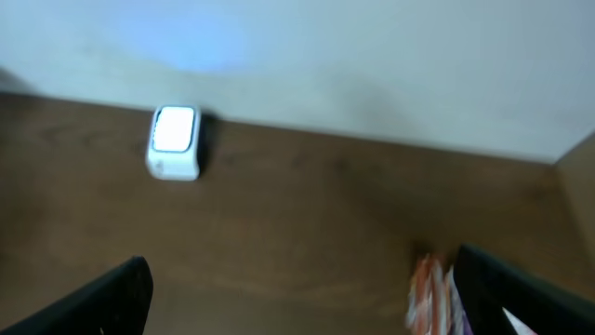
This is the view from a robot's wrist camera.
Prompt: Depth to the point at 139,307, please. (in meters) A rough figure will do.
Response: 0.09 m

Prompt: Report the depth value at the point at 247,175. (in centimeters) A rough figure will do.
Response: 60 cm

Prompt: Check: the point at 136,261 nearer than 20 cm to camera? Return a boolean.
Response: True

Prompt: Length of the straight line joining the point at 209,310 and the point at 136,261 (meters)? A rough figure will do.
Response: 0.43 m

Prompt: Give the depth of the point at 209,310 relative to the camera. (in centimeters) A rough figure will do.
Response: 47 cm

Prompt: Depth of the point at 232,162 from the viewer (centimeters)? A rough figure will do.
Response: 62 cm

